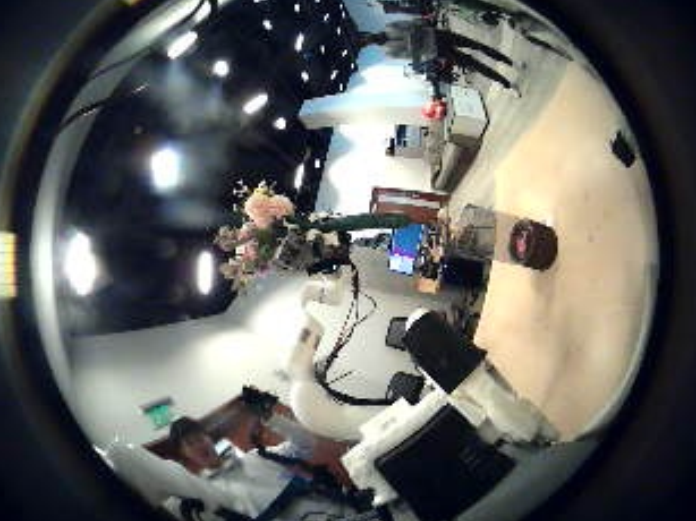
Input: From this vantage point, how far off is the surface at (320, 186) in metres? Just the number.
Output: 4.79
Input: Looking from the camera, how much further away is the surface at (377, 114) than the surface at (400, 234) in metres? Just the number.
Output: 1.13
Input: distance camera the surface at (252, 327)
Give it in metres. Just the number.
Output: 2.23
